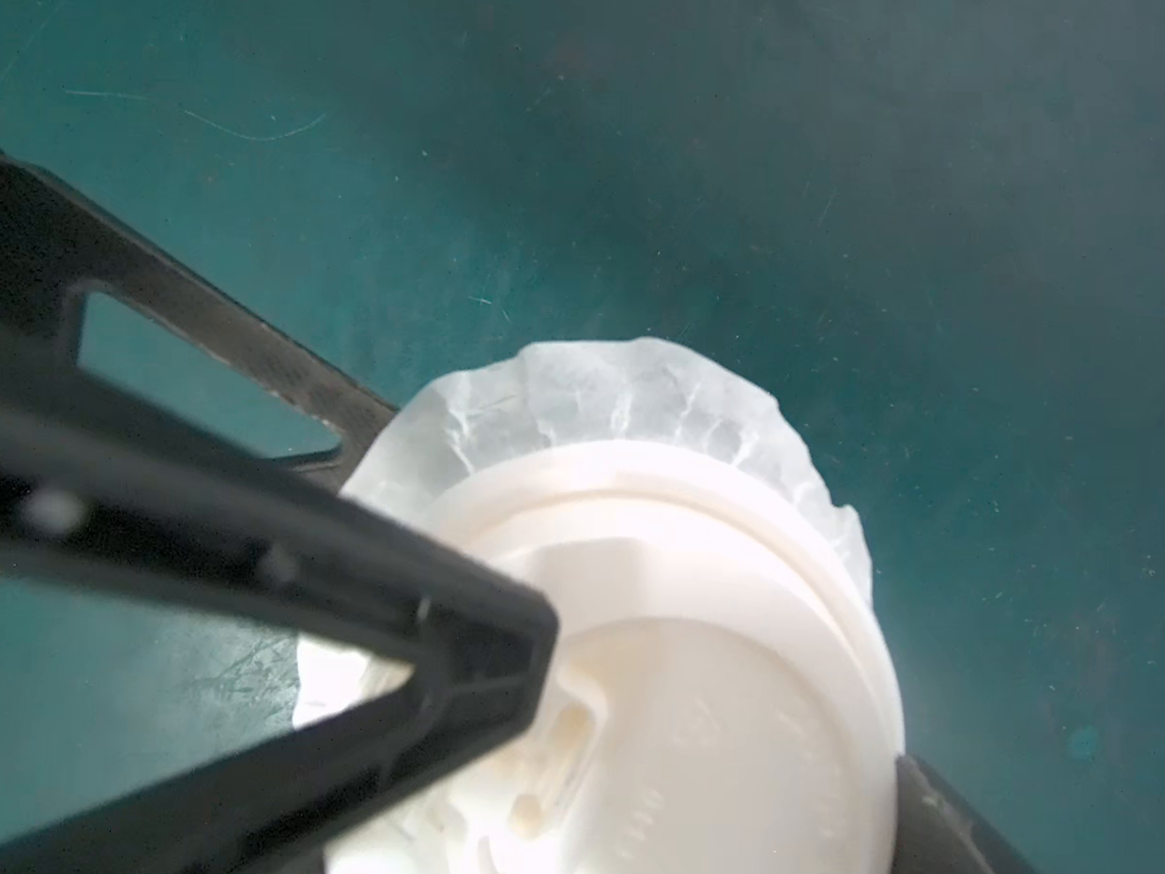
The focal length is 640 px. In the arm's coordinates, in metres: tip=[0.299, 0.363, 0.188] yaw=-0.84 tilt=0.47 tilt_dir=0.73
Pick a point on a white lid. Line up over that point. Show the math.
White lid: pixel (646, 866)
Spot straight below the gripper: (596, 811)
Gap right in the image ≈ 0.008 m
Gap up in the image ≈ -0.009 m
Image right, in the arm's axes = (cos(yaw), sin(yaw)) = (cos(-0.84), sin(-0.84)) = (0.667, -0.745)
Image up, in the arm's axes = (-sin(yaw), cos(yaw)) = (0.745, 0.667)
Move = gap right × image right + gap up × image up = 0.008 × (0.667, -0.745) + (-0.009) × (0.745, 0.667) = (-0.001, -0.012) m
Goal = tip + move = (0.299, 0.363) + (-0.001, -0.012) = (0.298, 0.351) m
Distance to move = √((-0.001)² + (-0.012)²) = 0.012 m
Already lined up (within 0.02 m)? 0.012 < 0.02, so yes
